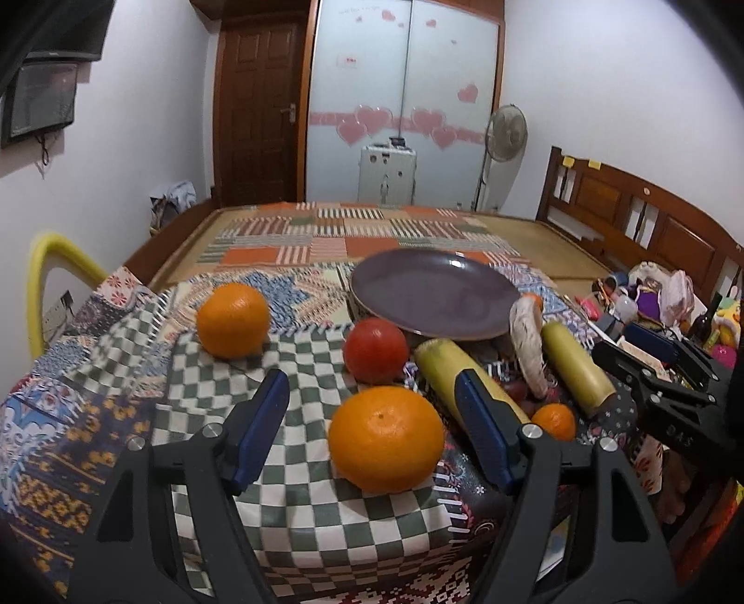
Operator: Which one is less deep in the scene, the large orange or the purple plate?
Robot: large orange
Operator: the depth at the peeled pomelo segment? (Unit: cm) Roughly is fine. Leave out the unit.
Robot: 20
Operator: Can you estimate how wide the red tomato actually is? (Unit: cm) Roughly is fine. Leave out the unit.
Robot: 5
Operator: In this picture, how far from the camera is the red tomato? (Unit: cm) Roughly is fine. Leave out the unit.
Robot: 19
